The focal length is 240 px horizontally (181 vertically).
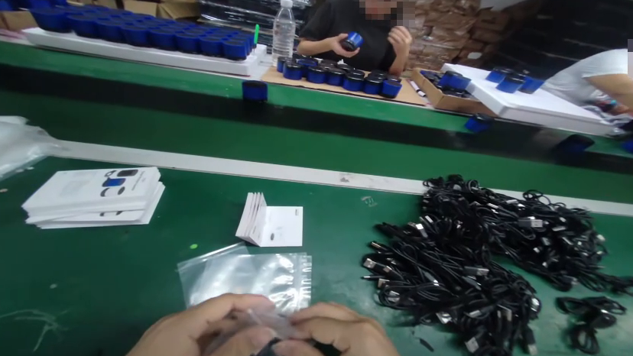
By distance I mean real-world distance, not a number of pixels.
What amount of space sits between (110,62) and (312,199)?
0.722 m

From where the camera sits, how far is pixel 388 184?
0.427m

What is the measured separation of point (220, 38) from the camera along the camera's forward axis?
63.7cm

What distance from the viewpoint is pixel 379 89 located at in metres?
0.693

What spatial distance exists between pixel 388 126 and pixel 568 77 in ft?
4.113

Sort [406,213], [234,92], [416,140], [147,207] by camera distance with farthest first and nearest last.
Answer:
[416,140]
[234,92]
[406,213]
[147,207]

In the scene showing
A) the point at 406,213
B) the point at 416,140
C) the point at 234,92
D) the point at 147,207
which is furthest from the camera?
the point at 416,140

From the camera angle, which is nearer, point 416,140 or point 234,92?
point 234,92

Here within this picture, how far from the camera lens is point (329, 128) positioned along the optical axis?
0.640 meters

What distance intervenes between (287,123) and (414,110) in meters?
0.395

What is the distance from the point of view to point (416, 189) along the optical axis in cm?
42.7

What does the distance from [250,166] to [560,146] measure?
102.3 centimetres

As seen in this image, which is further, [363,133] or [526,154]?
[526,154]

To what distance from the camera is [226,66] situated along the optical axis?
0.646 metres

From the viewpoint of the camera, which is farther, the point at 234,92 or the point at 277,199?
the point at 234,92

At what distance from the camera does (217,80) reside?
0.637m

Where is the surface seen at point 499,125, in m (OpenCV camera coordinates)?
(0.615, -0.233, 0.741)

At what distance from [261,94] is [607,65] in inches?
57.93

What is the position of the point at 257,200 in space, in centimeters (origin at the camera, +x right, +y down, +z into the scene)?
(-7.4, 3.6, 31.3)

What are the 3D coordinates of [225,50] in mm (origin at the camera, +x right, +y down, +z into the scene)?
(-245, -454, 616)

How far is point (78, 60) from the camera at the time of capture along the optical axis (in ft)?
1.979

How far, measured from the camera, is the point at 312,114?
62.2 centimetres

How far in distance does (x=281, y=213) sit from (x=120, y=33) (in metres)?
0.757
